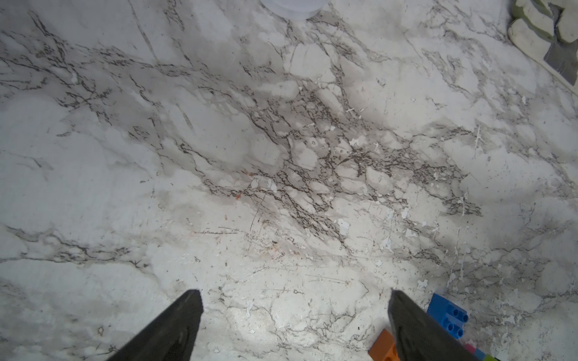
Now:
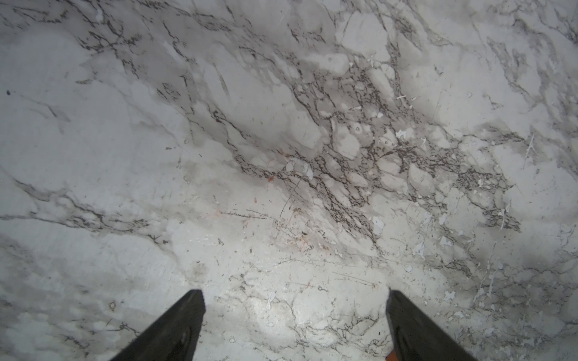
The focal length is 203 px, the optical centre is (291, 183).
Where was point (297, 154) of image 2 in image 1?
[260, 171]
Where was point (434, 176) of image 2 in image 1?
[391, 175]
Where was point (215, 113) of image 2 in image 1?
[182, 145]
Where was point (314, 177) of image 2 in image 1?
[278, 190]
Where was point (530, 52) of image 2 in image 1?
[464, 56]
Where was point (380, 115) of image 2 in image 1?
[333, 127]
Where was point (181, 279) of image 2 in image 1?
[163, 298]
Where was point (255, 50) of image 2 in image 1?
[213, 87]
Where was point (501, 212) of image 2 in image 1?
[460, 200]
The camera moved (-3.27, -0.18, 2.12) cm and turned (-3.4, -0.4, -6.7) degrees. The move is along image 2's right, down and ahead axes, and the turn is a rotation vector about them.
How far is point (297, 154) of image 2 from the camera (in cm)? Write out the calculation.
Same point in image 1: (260, 171)
Lens distortion: small
Without the rotation = (260, 171) rotated by (3.4, 0.4, 6.7) degrees = (264, 155)
Shift in x = 264 − 297 = -33 px
Pixels from centre = 264 − 291 = -27 px
Depth = (focal length × move right − pixels from centre × move ahead) / shift = (203 × (-3.27) − (-27) × 2.12) / (-33) = (-663.81 − (-57.24)) / (-33) = -606.57 / (-33) = 18.4 cm
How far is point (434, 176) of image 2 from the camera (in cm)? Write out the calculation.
Same point in image 1: (391, 175)
Lens distortion: small
Without the rotation = (391, 175) rotated by (3.4, 0.4, 6.7) degrees = (394, 175)
Shift in x = 394 − 434 = -40 px
Pixels from centre = 394 − 291 = 103 px
Depth = (focal length × move right − pixels from centre × move ahead) / shift = (203 × (-3.27) − 103 × 2.12) / (-40) = (-663.81 − 218.36) / (-40) = -882.17 / (-40) = 22.1 cm
